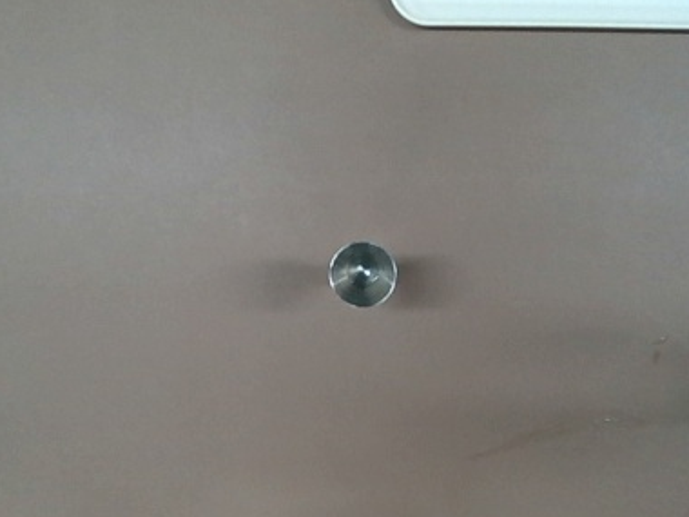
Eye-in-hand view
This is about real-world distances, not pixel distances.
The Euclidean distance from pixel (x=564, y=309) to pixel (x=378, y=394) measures 18.0 cm.
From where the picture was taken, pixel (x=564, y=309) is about 61.8 cm away.
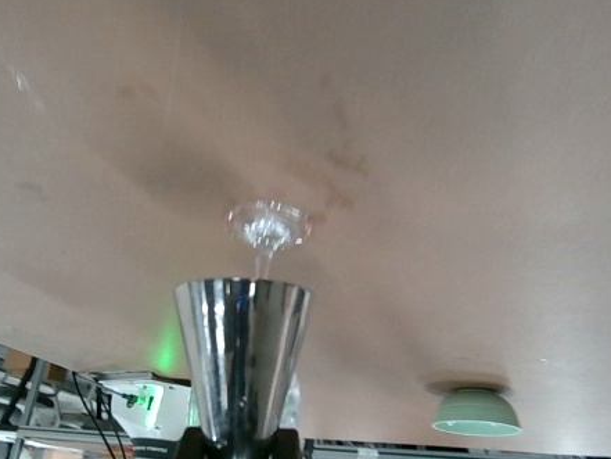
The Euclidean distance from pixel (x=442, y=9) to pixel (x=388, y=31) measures 2.5 cm.
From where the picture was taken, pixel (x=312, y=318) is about 61.7 cm away.
